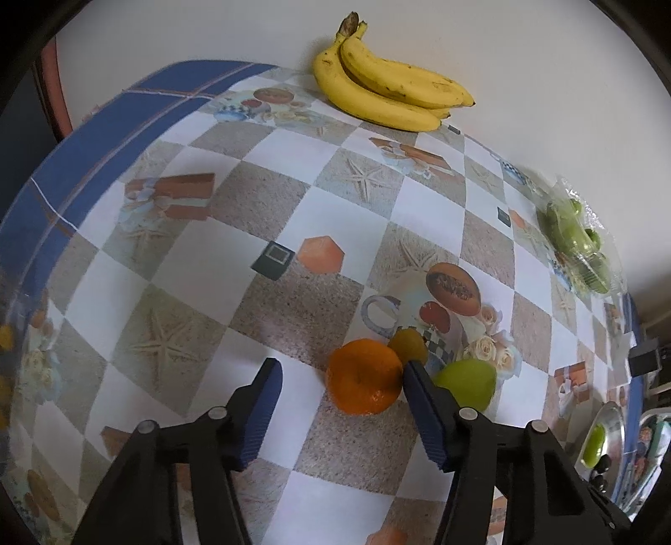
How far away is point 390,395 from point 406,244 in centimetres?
11.6

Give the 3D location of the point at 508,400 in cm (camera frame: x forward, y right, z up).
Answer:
(16.2, 13.5, -8.4)

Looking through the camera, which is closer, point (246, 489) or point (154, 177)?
point (246, 489)

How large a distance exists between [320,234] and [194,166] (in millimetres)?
130

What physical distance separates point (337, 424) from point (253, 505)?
0.07 m

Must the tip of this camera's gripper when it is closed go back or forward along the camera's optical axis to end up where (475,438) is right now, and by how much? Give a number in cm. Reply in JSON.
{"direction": "back", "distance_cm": 7.1}

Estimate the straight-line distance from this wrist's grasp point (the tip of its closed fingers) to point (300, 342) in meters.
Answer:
0.03

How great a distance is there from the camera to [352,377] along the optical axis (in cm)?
11.7

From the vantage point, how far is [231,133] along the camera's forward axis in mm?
198

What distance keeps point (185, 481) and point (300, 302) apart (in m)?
0.14

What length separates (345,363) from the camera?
0.12 meters

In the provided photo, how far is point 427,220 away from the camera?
20.3cm

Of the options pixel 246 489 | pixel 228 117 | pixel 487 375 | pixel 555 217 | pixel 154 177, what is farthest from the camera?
pixel 555 217

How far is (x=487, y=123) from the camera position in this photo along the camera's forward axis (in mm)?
276

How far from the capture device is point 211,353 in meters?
0.13

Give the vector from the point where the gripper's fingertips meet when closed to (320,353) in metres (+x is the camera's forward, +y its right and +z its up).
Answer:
(0.017, -0.011, 0.001)

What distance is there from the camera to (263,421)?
0.263 feet

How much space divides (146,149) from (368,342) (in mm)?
276

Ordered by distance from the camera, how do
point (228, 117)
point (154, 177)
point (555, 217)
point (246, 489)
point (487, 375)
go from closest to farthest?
point (246, 489)
point (487, 375)
point (154, 177)
point (228, 117)
point (555, 217)

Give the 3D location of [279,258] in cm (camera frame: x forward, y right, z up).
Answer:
(16.3, -4.0, 2.4)

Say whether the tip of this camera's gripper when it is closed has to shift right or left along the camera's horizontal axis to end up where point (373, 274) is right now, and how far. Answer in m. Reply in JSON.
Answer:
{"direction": "right", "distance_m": 0.023}

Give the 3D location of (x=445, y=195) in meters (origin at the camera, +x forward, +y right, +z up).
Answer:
(0.223, 0.102, 0.098)

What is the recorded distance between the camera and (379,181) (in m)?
0.21

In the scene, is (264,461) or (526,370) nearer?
(264,461)

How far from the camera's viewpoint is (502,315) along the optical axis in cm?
18.7

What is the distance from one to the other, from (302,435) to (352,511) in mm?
60
